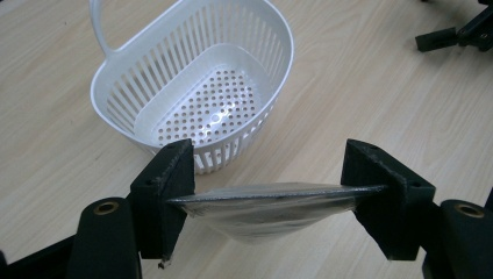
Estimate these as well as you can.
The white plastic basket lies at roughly 297 mm from the camera.
